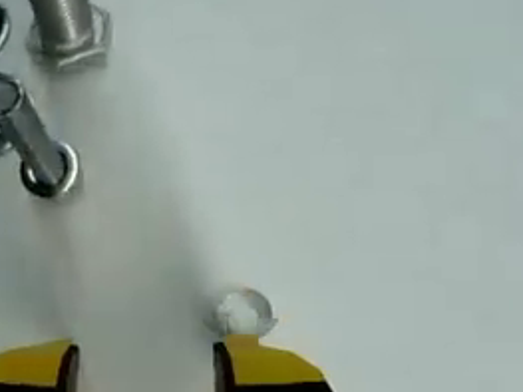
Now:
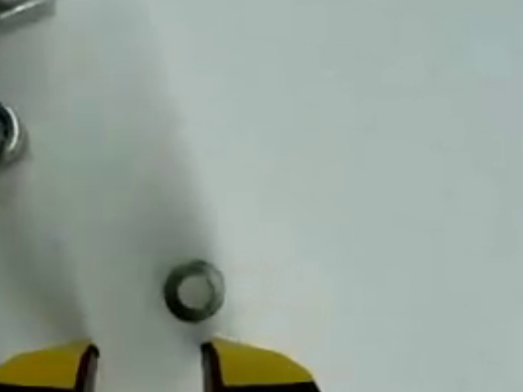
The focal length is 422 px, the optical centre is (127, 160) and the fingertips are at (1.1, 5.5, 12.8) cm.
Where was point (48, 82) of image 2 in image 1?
[102, 126]
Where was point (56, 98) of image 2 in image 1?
[110, 140]
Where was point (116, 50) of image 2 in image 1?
[163, 99]
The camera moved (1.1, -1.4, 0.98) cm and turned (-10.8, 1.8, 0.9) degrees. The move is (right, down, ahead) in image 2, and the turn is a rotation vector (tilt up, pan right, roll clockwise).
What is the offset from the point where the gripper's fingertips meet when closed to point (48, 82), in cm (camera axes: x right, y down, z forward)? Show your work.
In image 1: (102, 126)
Lens distortion: small
Corrected for the turn = (102, 126) rotated by (10.8, -1.8, -0.9) degrees = (86, 44)
Shift in x = 86 − 48 = 38 px
Pixels from centre = 86 − 127 = -41 px
Depth = (focal length × move right − pixels from centre × move ahead) ÷ shift = (422 × 1.1 − (-41) × 0.98) ÷ 38 = (464.2 − (-40.18)) ÷ 38 = 504.38 ÷ 38 = 13.3 cm
Right of the camera = (x − centre x) × depth ÷ focal length = (48 − 127) × 13.3 ÷ 422 = -2.5 cm
Down from the camera = (y − centre y) × depth ÷ focal length = (82 − 160) × 13.3 ÷ 422 = -2.5 cm
Offset = (right, down, depth) − fingertips = (-2.5, -2.5, 13.3) − (1.1, 5.5, 12.8) = (-3.6, -8.0, 0.5) cm
Would closing now pinch that exact spot? no
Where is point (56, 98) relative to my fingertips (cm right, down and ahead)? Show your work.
In image 1: (110, 140)
Lens distortion: small
Corrected for the turn = (110, 140) rotated by (10.8, -1.8, -0.9) degrees = (95, 59)
Shift in x = 95 − 56 = 39 px
Pixels from centre = 95 − 127 = -32 px
Depth = (focal length × move right − pixels from centre × move ahead) ÷ shift = (422 × 1.1 − (-32) × 0.98) ÷ 39 = (464.2 − (-31.36)) ÷ 39 = 495.56 ÷ 39 = 12.7 cm
Right of the camera = (x − centre x) × depth ÷ focal length = (56 − 127) × 12.7 ÷ 422 = -2.1 cm
Down from the camera = (y − centre y) × depth ÷ focal length = (98 − 160) × 12.7 ÷ 422 = -1.9 cm
Offset = (right, down, depth) − fingertips = (-2.1, -1.9, 12.7) − (1.1, 5.5, 12.8) = (-3.2, -7.4, -0.1) cm
Would closing now pinch that exact spot? no
